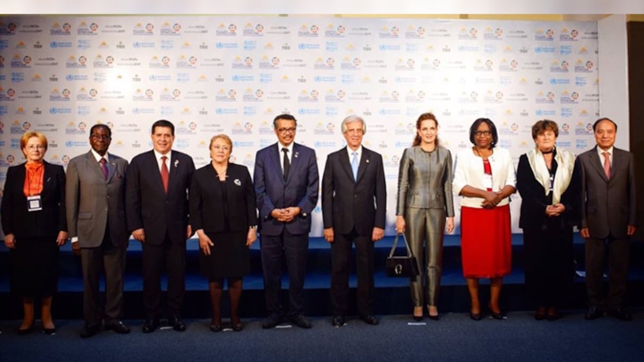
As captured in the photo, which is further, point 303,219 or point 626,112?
point 626,112

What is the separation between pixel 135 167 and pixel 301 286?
1.60 m

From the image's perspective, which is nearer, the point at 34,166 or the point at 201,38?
the point at 34,166

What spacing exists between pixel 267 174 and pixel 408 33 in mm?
3094

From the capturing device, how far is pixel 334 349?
154 inches

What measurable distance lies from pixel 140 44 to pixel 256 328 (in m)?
3.74

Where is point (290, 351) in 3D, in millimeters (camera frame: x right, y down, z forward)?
(-218, 1180, 3889)

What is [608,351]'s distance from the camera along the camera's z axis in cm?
381

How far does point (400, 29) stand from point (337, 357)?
418 cm

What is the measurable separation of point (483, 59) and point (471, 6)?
4172mm

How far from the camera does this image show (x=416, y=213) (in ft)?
14.9

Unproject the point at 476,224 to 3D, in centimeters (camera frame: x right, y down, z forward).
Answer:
(127, 35, 459)

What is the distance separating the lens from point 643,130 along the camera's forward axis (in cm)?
646

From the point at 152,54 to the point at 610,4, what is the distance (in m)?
5.04

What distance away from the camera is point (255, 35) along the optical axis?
6.48m

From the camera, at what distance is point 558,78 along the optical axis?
6.73m

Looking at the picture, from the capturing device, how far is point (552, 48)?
6.71m

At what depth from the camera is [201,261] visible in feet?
14.2

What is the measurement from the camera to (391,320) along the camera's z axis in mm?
4672

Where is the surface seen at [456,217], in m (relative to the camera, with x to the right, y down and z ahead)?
(1.61, 0.44, 6.71)

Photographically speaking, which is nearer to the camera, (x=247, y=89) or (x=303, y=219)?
(x=303, y=219)
